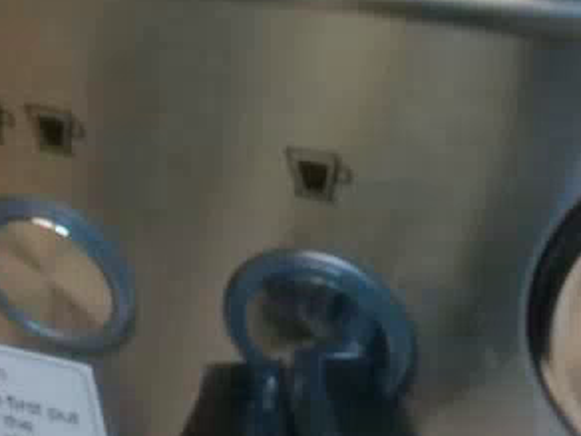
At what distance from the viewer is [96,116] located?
114mm

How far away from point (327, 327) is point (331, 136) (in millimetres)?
22

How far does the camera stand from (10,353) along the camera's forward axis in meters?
0.140

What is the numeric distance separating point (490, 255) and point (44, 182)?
0.045 metres

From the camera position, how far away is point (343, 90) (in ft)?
0.338

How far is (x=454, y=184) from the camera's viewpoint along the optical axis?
0.105 m

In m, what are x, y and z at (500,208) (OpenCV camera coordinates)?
(0.018, -0.001, 0.105)

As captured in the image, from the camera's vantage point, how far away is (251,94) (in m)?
0.106

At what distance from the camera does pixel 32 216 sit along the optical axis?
4.92 inches

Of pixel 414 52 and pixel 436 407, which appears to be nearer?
pixel 414 52

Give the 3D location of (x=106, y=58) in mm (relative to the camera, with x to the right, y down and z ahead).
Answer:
(-17, -14, 109)

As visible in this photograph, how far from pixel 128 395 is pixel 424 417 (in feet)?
0.113

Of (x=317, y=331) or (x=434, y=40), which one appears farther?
(x=317, y=331)

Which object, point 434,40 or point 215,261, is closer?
point 434,40

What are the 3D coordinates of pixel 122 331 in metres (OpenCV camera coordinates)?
(-0.018, 0.012, 0.131)

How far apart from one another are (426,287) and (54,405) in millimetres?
52

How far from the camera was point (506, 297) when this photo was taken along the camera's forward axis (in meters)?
0.110

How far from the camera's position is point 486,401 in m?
0.119

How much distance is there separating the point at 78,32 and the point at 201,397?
1.35 inches

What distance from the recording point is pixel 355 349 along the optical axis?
0.118 metres
